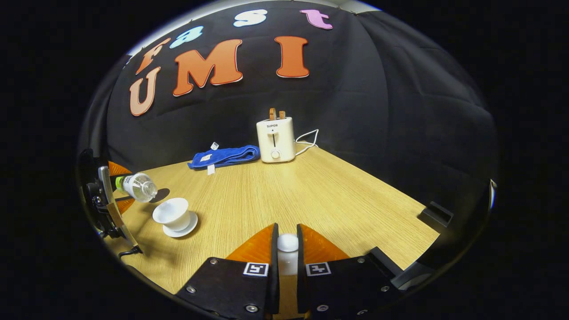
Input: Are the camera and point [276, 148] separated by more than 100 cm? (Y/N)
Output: N
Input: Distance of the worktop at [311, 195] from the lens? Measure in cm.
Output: 30.7
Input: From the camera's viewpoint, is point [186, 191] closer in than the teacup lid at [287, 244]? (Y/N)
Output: N
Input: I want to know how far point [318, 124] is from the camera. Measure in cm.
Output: 79.7
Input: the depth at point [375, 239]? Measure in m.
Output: 0.155
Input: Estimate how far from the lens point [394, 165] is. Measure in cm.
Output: 63.1
